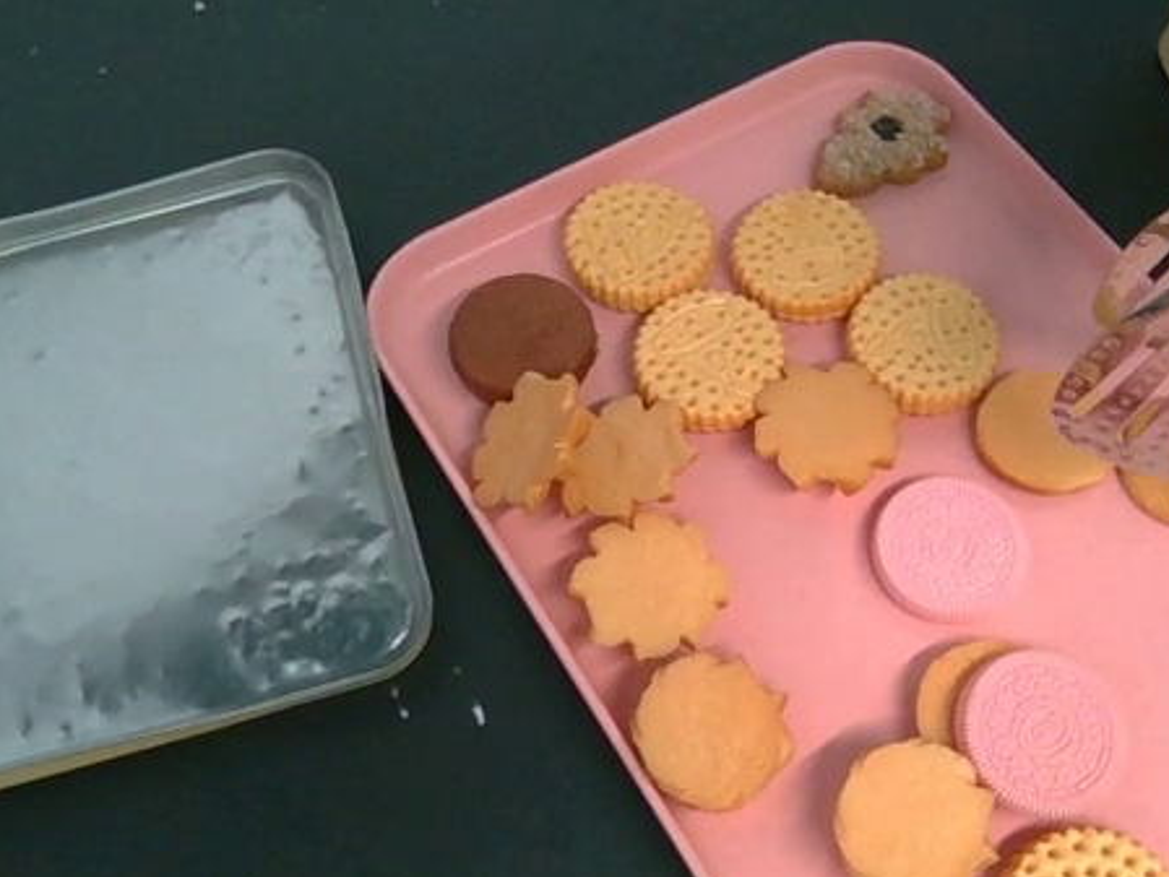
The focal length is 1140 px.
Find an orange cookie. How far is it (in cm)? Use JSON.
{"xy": [829, 415], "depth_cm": 33.2}
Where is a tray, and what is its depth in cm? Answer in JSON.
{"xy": [68, 550], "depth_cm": 32.4}
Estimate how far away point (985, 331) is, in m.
0.347
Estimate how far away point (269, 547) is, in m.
0.324
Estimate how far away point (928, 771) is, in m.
0.286
